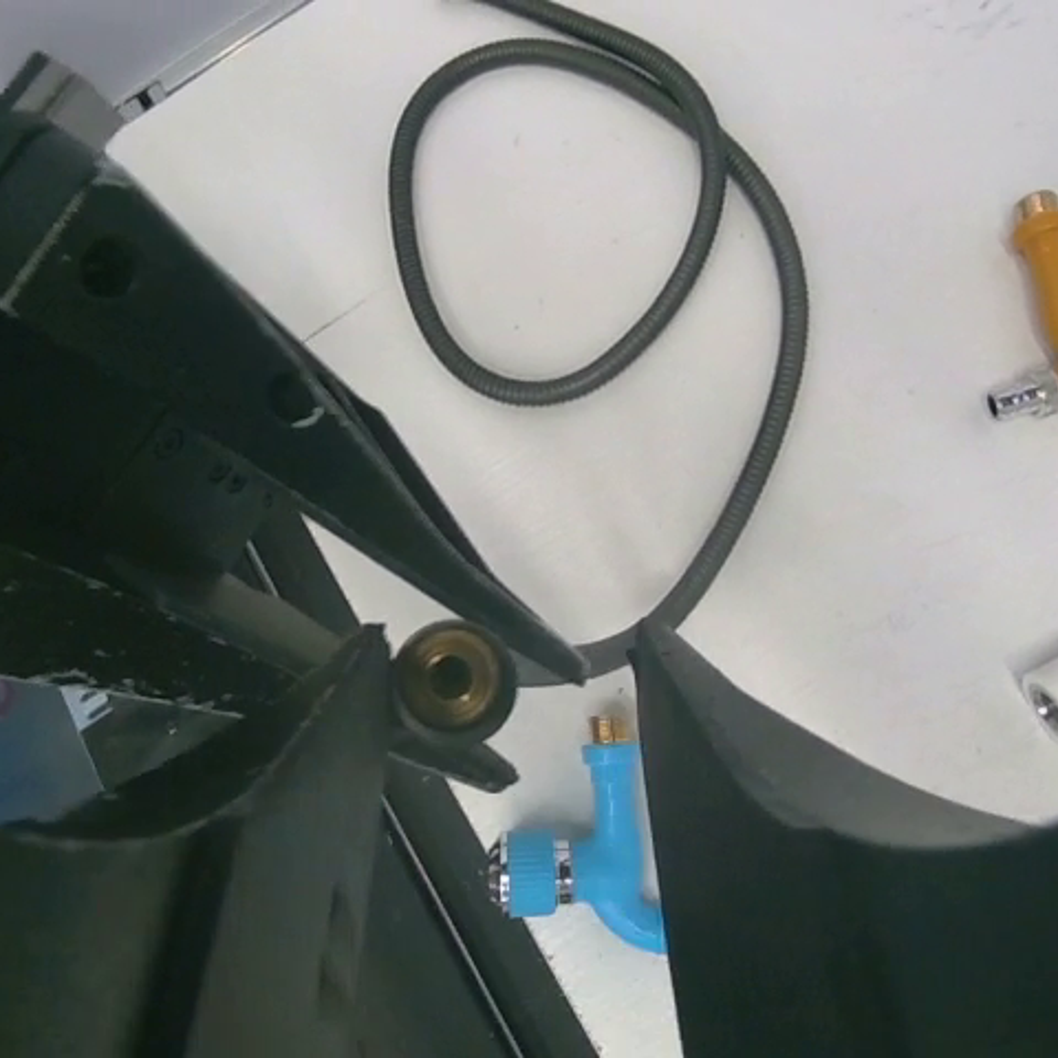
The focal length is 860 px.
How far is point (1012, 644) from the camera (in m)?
0.404
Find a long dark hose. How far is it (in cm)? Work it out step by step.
Location: (624, 65)
Edge pixels: (482, 394), (756, 165)
Apparent size = sqrt((756 - 482)**2 + (394 - 165)**2) = 357 px
Actual size ~ 19.1 cm
Distance = focal length * actual size / apparent size = 860 * 19.1 / 357 = 46.0 cm
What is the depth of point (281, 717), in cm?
10.2
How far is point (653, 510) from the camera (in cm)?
44.5
